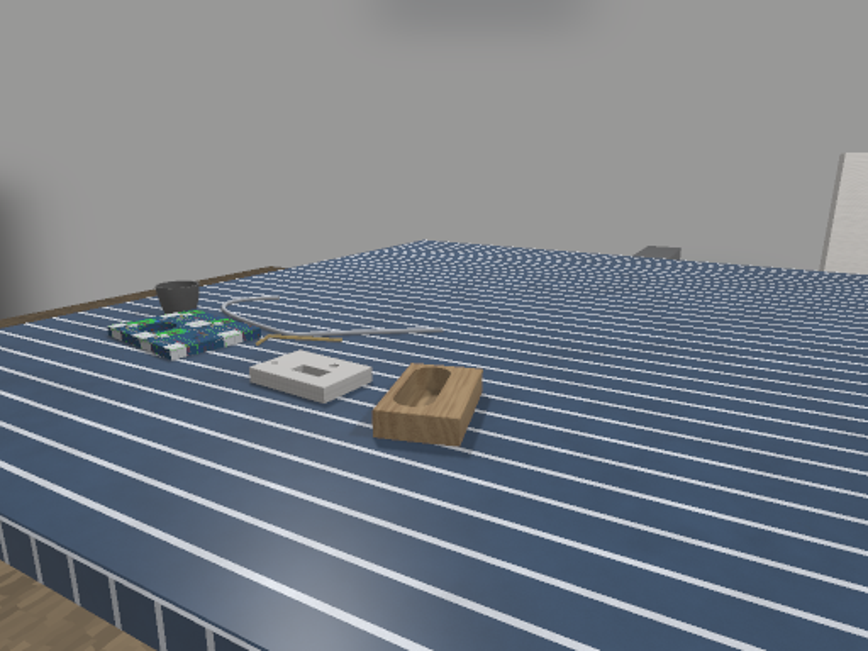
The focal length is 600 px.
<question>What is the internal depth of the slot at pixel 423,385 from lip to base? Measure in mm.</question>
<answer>18 mm.</answer>
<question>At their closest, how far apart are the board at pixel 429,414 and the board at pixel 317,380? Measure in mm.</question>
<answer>33 mm.</answer>
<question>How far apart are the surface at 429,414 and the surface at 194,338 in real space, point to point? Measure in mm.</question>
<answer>297 mm.</answer>
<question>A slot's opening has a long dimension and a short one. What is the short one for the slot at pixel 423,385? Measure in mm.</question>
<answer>28 mm.</answer>
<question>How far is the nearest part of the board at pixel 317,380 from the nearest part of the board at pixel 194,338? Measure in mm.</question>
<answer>93 mm.</answer>
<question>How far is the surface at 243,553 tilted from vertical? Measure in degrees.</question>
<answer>90°.</answer>
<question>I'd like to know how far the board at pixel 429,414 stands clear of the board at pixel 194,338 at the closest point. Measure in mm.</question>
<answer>202 mm.</answer>
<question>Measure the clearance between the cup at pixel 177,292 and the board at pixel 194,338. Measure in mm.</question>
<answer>9 mm.</answer>
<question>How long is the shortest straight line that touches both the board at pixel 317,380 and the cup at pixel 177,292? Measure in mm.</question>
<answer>221 mm.</answer>
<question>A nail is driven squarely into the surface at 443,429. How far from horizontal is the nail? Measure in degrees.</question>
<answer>0°.</answer>
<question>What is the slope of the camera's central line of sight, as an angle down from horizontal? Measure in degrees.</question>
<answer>15°.</answer>
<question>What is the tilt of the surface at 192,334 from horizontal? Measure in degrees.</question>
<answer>1°.</answer>
